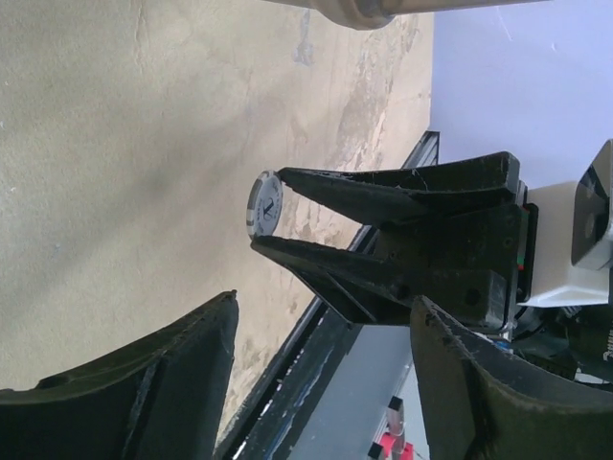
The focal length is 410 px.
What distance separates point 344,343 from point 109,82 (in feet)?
1.466

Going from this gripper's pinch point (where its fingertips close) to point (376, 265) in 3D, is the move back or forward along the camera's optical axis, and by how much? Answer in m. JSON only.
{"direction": "forward", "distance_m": 0.047}

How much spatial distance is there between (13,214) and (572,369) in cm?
28.7

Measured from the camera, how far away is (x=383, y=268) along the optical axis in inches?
7.61

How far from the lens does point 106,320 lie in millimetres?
238

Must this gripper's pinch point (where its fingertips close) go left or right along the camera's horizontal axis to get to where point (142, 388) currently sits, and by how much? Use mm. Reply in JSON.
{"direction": "left", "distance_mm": 37}

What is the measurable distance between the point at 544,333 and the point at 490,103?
525 mm

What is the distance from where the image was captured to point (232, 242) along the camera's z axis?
0.317m

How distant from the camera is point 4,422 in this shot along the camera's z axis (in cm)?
4.9

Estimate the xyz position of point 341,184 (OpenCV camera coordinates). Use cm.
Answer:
(1.9, -2.4, 21.7)

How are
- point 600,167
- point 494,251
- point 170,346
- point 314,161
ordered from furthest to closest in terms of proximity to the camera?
point 314,161, point 494,251, point 600,167, point 170,346

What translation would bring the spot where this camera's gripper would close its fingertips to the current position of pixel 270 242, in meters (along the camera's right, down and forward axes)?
(-0.024, -0.019, 0.064)

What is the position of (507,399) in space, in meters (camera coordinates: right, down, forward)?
(0.031, 0.026, 0.060)

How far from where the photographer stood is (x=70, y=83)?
192mm

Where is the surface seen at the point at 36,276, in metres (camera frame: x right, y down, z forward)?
(-0.123, 0.021, 0.200)

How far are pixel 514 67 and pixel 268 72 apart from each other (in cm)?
46.7

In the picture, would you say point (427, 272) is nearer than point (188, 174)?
Yes

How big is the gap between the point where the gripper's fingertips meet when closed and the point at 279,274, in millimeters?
239

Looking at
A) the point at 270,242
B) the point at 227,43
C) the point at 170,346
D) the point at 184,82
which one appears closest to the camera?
the point at 170,346

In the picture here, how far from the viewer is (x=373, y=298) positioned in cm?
21.7

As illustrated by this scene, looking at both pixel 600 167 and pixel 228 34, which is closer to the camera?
pixel 600 167

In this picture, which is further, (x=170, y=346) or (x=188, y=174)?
(x=188, y=174)

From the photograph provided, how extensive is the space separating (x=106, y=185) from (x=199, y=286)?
0.340 ft

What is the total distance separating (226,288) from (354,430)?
0.525 m

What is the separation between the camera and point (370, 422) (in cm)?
81.5

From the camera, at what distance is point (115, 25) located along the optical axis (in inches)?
7.95

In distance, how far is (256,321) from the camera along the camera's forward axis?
37.2 cm
